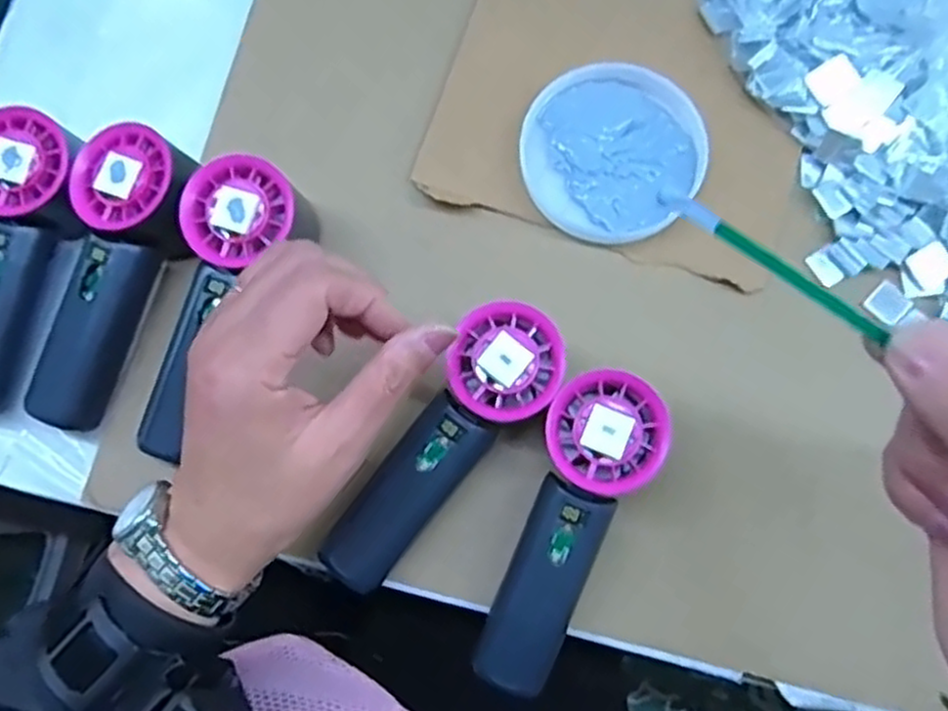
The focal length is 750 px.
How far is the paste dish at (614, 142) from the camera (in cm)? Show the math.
Edges: (518, 150), (710, 150)
Physical size ~ 10.7 cm
Size in pixels = 710 - 518 = 192 px
Distance = focal length * physical size / size in pixels = 750 * 10.7 / 192 = 41.8 cm
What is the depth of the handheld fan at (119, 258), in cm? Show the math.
Edges: (146, 125), (85, 432)
Physical size ~ 16.5 cm
Size in pixels = sqrt((146 - 85)**2 + (432 - 125)**2) = 313 px
Distance = focal length * physical size / size in pixels = 750 * 16.5 / 313 = 39.5 cm
